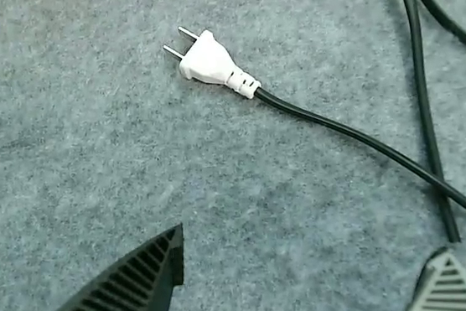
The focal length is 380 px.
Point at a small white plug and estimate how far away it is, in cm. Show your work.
Pixel: (206, 63)
Endpoints: (198, 79), (227, 51)
Size in pixels = √((227 - 198)² + (79 - 51)²) = 40 px
Real size ≈ 1.9 cm
Depth = focal length × real size / size in pixels = 380 × 1.9 / 40 = 18.1 cm
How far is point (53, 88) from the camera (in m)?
0.210
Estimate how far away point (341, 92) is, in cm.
17.7
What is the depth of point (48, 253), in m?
0.186
